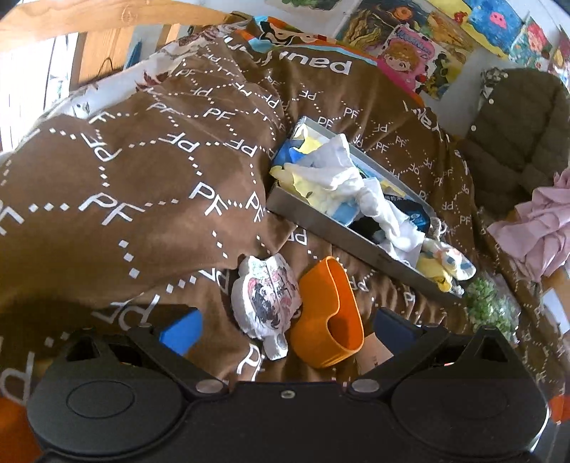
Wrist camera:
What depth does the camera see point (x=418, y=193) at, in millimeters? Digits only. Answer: 568
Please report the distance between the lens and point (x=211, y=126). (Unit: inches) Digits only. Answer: 10.5
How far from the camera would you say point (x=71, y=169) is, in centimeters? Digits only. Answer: 11.6
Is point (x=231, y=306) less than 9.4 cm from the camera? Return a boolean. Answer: false
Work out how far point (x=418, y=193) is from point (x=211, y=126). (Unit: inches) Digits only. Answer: 19.4
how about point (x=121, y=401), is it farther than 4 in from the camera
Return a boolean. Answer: false
